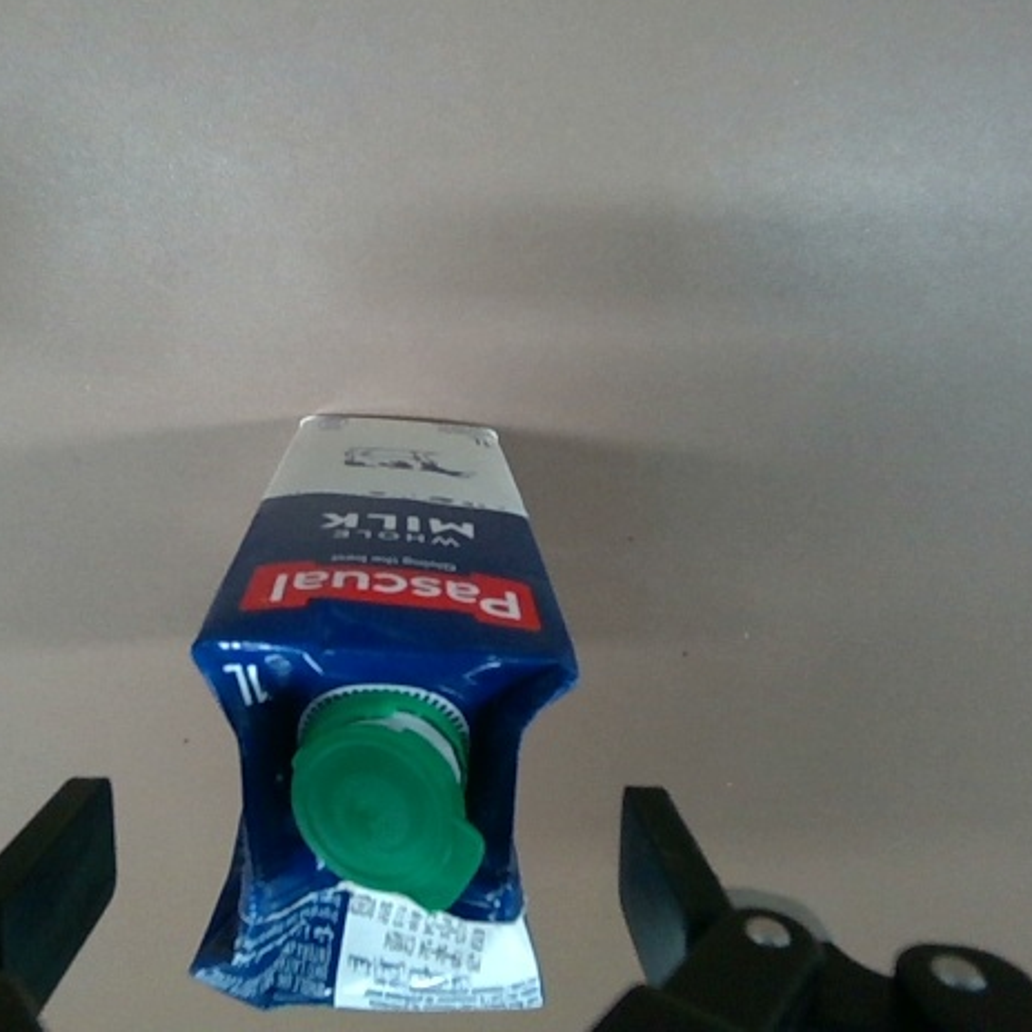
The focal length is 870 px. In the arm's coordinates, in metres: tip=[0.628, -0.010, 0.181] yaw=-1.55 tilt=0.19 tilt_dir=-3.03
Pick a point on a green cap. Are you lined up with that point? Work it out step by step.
Green cap: at (379, 766)
Spot straight below the gripper: (368, 833)
Error right in the picture: about 0.003 m
Error up in the picture: about 0.025 m
Picture right, in the arm's axes = (cos(yaw), sin(yaw)) = (cos(-1.55), sin(-1.55)) = (0.021, -1.000)
Picture up, in the arm's axes = (-sin(yaw), cos(yaw)) = (1.000, 0.021)
Move = error right * picture right + error up * picture up = 0.003 * (0.021, -1.000) + 0.025 * (1.000, 0.021) = (0.025, -0.002) m
Target = tip + move = (0.628, -0.010) + (0.025, -0.002) = (0.653, -0.012) m
Length of the move = sqrt(0.025^2 + (-0.002)^2) = 0.025 m
Lined up (within 0.02 m)? 0.025 >= 0.02, so no
